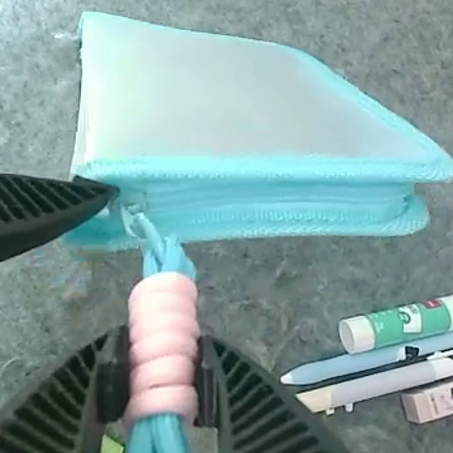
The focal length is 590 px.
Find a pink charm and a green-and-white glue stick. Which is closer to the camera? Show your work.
Pink charm: at (166, 316), depth ≈ 13.2 cm
Green-and-white glue stick: at (411, 320), depth ≈ 33.5 cm
Depths: 13.2 < 33.5
Closer: pink charm
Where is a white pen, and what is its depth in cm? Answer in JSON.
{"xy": [376, 387], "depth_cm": 33.1}
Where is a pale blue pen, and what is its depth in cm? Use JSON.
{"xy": [400, 353], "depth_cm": 33.7}
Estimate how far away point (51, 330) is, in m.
0.318
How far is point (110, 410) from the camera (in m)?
0.120
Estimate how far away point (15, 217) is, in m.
0.143
